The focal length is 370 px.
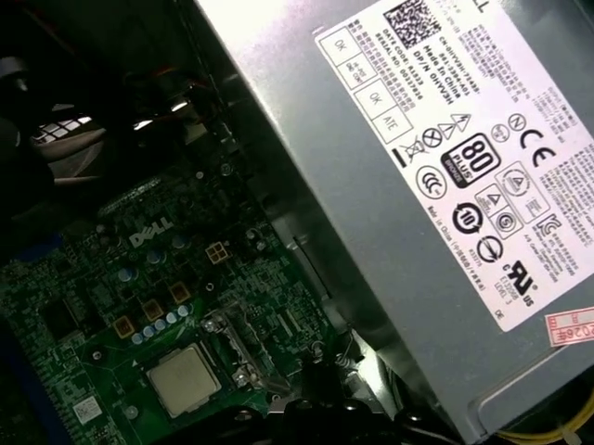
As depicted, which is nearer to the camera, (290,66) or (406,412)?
(290,66)

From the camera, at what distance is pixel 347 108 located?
81 mm

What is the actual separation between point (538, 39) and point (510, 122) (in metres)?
0.021

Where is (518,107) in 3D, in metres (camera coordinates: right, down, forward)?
(0.050, -0.027, 0.082)

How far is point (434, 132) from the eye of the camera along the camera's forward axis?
81 mm

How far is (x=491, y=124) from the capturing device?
0.269ft

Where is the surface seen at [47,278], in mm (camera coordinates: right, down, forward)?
(-146, 30, 213)

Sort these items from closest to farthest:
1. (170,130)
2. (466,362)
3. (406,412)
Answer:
(466,362) < (406,412) < (170,130)

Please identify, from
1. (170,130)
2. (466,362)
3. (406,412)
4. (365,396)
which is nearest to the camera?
(466,362)

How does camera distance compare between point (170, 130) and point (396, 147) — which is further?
point (170, 130)

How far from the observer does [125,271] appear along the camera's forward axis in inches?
8.31

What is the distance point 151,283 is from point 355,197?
17.1cm

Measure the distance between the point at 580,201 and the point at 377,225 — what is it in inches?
1.82

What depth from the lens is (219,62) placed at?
0.101 m

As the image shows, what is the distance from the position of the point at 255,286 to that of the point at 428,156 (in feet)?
0.507

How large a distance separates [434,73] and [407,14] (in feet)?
0.049

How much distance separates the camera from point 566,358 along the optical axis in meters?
0.078

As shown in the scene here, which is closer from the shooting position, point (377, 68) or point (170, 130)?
point (377, 68)

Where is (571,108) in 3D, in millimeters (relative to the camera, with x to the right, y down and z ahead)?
(62, -27, 83)

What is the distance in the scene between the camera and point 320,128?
0.081 metres

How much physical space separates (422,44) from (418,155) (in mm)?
26

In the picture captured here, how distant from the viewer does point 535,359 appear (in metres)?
0.078

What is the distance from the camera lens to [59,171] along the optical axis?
15.6 cm
